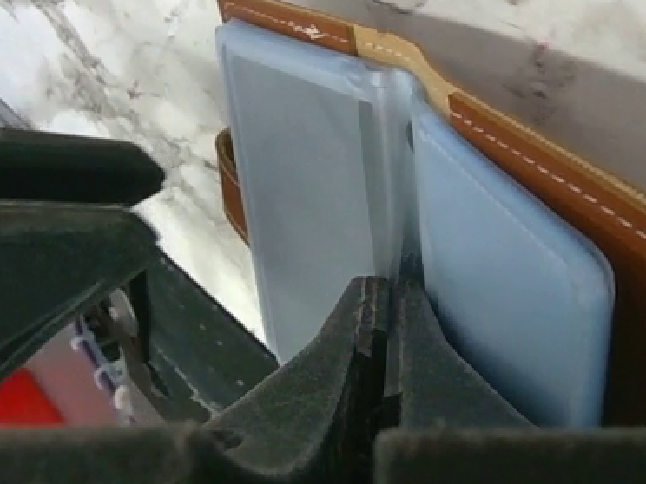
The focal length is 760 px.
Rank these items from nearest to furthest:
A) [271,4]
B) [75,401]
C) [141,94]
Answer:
[271,4] → [141,94] → [75,401]

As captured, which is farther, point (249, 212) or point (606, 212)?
point (249, 212)

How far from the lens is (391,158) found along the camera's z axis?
13.6 centimetres

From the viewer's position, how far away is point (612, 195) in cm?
9.4

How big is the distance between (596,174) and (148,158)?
0.12 m

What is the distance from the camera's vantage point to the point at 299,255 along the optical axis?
0.18 metres

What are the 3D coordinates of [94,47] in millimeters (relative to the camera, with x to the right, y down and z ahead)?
(-95, -82, 325)

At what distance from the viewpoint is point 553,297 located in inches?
3.86

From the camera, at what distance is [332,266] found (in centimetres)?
16.6

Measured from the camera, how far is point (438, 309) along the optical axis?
0.13 m

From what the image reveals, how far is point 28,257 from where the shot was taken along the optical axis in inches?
6.20

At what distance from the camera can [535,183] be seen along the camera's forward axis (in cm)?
10.5

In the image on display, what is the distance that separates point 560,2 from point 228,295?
20.6cm

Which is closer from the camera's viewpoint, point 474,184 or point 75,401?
point 474,184

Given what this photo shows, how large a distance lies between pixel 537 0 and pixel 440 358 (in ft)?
0.23

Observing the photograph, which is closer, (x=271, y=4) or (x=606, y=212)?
(x=606, y=212)

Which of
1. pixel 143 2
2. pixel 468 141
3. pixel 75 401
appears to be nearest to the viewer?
pixel 468 141

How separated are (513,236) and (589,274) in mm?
15

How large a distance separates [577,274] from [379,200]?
0.06 m

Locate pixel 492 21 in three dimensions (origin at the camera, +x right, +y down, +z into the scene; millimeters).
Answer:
(33, -43, 141)

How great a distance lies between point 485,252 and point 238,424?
0.164ft

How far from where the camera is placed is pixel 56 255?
15.8 cm

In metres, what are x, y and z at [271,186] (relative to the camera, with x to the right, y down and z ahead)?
(-0.011, -0.013, 0.174)
